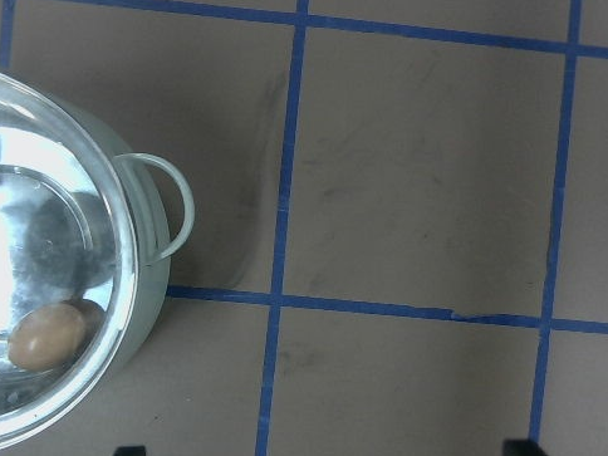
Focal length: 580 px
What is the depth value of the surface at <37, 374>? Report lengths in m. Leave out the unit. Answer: 0.388
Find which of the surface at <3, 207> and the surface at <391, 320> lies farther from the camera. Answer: surface at <391, 320>
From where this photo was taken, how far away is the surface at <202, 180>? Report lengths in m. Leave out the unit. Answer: 0.489
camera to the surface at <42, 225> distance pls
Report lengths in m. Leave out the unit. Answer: 0.433
